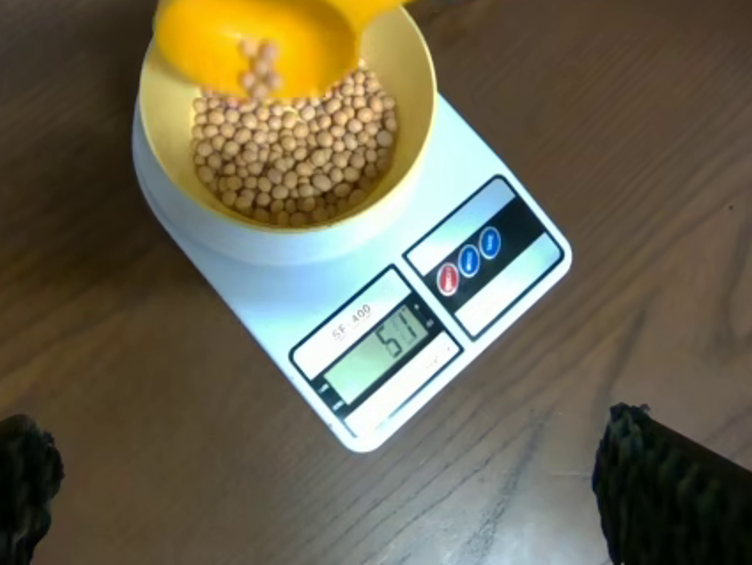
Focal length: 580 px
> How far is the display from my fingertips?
0.186 m
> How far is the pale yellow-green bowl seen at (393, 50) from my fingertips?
0.201 m
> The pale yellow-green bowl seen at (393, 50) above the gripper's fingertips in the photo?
yes
